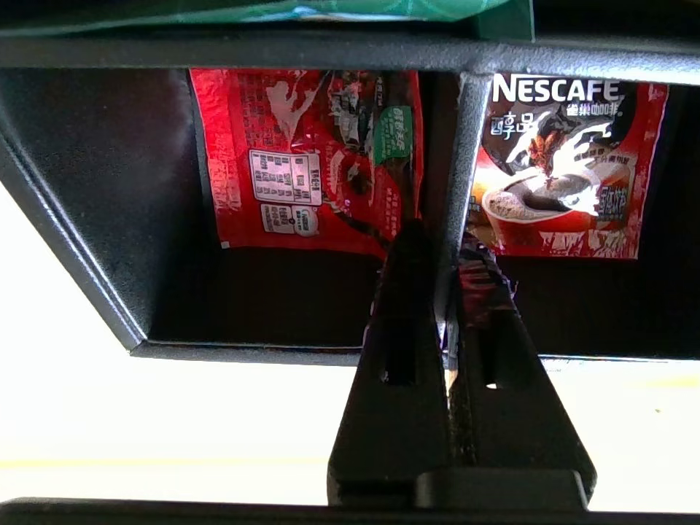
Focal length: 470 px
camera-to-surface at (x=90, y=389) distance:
0.345 metres
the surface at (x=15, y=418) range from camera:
0.344 metres
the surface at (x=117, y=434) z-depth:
0.352 metres
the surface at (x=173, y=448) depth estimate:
0.352 metres
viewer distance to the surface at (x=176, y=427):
0.349 metres
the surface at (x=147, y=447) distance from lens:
0.353 metres
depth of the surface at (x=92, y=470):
0.350 metres
